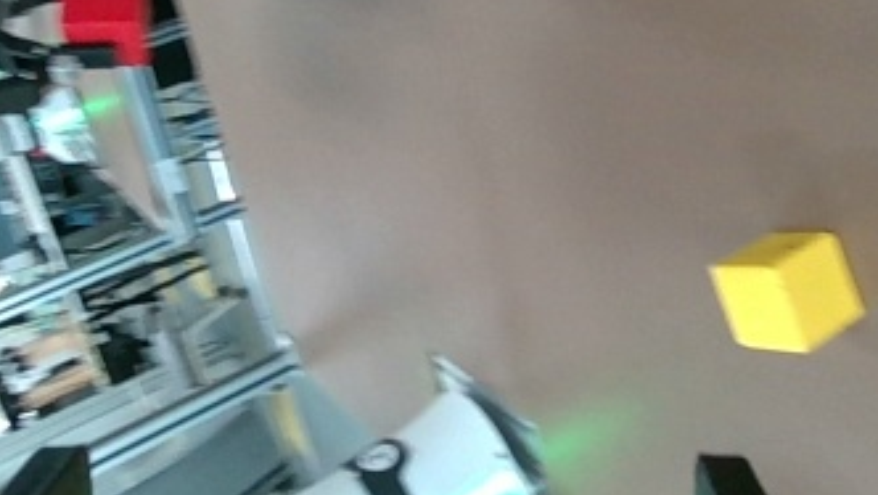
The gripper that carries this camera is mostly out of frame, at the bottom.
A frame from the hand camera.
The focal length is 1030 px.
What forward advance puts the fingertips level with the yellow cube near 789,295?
Estimated 14.2 in.
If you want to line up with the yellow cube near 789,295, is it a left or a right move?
I'd say right.
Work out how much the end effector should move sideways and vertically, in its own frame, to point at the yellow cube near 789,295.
The gripper should go 7.1 in right and 3.3 in down.
